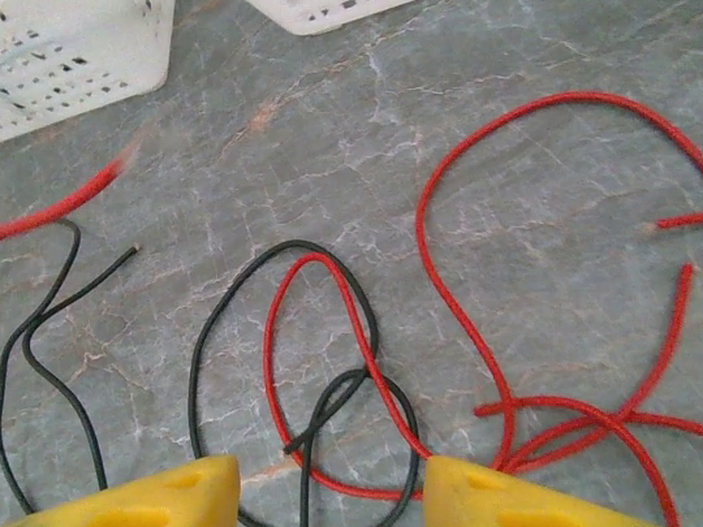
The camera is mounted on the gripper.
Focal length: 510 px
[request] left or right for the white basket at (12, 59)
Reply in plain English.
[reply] The white basket at (12, 59) lies to the gripper's left.
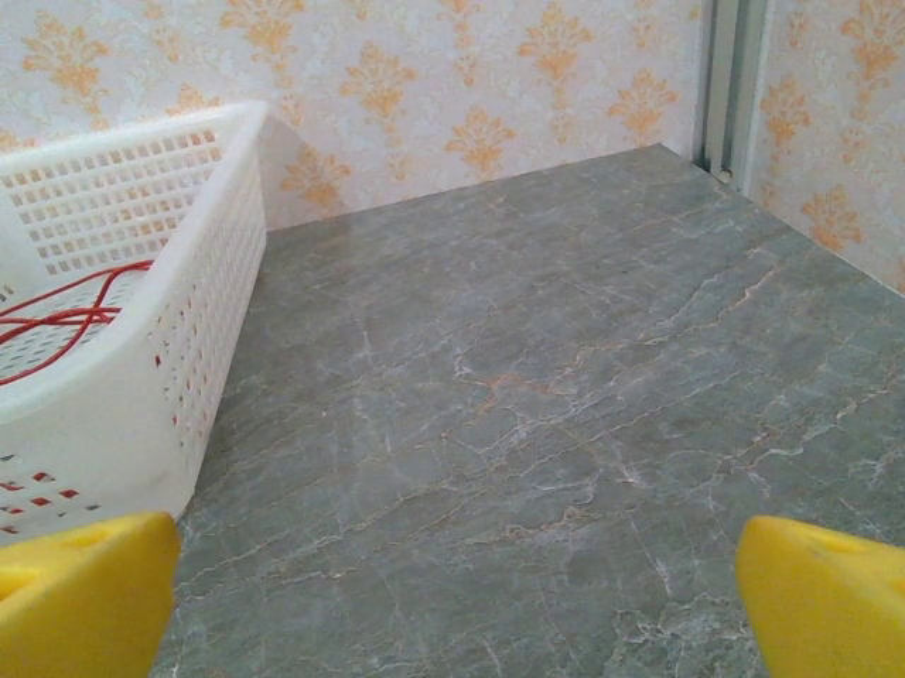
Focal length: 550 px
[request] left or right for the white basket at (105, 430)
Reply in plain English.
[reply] The white basket at (105, 430) lies to the gripper's left.
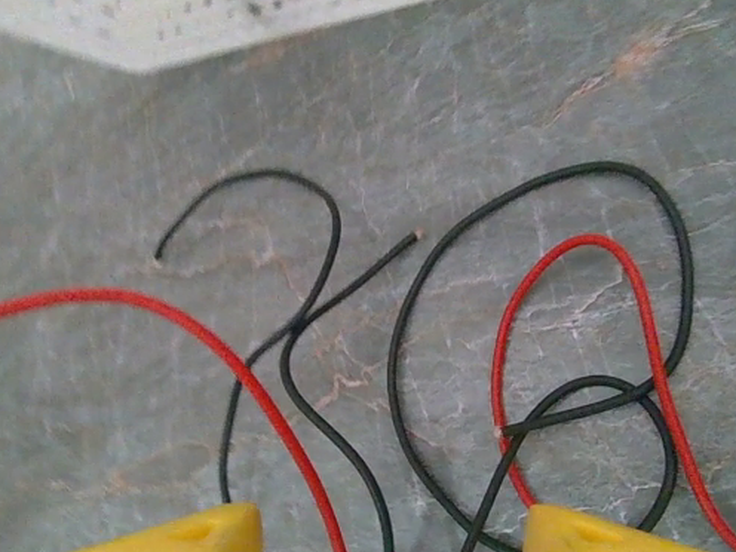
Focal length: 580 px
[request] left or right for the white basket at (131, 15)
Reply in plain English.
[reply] The white basket at (131, 15) lies to the gripper's left.
